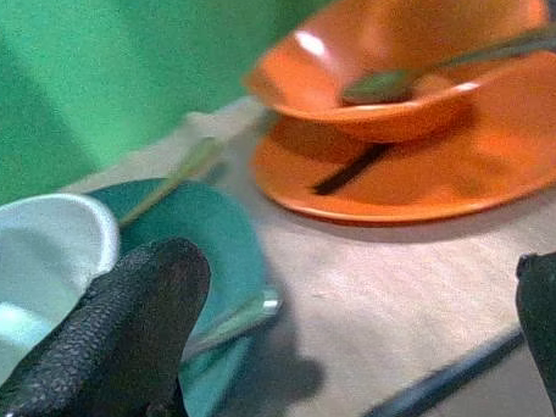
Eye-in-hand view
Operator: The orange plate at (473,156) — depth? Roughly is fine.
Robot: 28 cm
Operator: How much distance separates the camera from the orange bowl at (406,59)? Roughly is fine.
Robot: 36 cm
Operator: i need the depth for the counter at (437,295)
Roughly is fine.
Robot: 22 cm
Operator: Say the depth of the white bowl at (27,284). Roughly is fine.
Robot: 21 cm
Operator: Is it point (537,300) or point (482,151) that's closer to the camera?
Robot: point (537,300)
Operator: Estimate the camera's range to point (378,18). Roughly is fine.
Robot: 37 cm
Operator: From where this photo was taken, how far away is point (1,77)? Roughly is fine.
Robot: 38 cm
